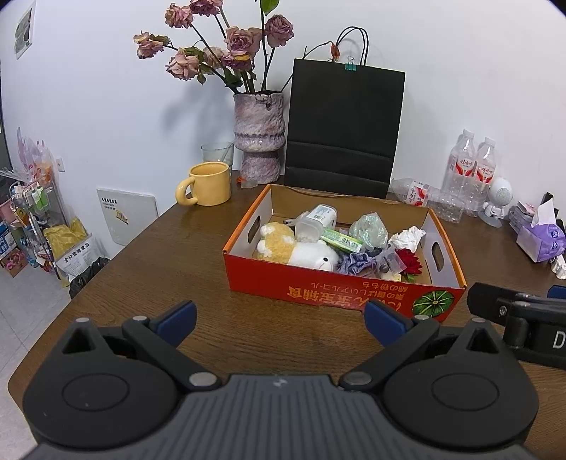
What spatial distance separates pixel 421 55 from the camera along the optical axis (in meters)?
0.47

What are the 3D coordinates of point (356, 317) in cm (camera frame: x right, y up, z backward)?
(10.3, -11.0, -33.8)

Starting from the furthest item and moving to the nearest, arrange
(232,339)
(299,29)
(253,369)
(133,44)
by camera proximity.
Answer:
(133,44), (299,29), (232,339), (253,369)

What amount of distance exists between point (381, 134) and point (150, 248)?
20.93 inches

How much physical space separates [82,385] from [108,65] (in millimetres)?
1153

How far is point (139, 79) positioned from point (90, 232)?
3.415 feet

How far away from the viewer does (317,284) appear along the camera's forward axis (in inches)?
12.84

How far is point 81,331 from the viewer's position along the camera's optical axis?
0.07 m

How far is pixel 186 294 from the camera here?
367 mm

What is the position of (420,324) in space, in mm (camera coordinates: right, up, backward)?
(53, -33, -86)

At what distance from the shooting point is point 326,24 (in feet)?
1.64

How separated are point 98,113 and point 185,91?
493 mm

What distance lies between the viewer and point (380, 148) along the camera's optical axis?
0.54 m

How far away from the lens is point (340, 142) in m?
0.57

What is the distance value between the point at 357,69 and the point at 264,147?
0.29 metres

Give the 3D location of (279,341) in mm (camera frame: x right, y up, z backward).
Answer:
(-2, -129, -309)

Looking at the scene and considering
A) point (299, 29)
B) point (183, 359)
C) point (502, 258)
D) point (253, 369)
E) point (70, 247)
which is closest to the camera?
point (183, 359)

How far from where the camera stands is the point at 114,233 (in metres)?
1.21

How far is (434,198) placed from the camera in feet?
1.85

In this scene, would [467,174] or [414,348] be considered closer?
[414,348]

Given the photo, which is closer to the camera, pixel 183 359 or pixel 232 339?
pixel 183 359

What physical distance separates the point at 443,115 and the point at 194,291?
27.43 inches

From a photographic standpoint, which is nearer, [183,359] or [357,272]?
[183,359]
